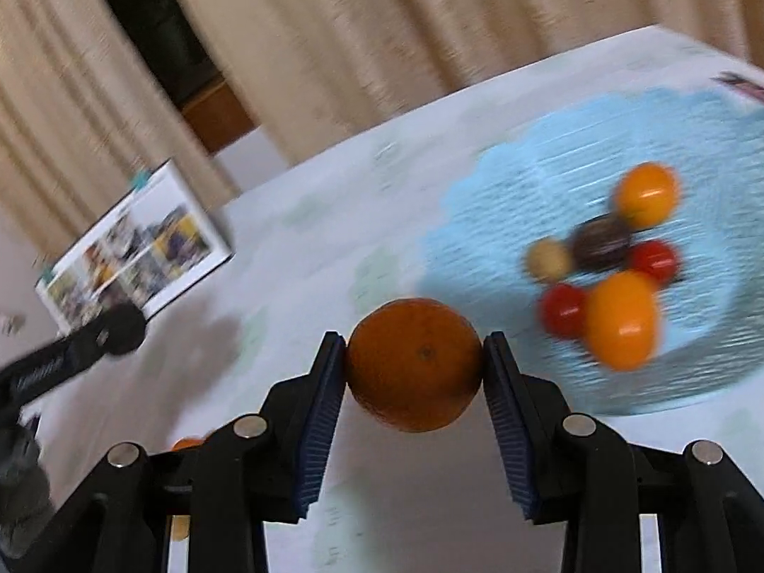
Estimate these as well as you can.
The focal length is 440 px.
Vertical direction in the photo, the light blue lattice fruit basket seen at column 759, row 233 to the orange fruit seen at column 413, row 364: down.
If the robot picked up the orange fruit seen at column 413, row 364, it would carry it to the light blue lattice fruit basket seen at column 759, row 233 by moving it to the right in the frame.
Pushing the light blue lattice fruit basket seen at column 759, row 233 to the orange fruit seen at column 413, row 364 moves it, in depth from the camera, closer
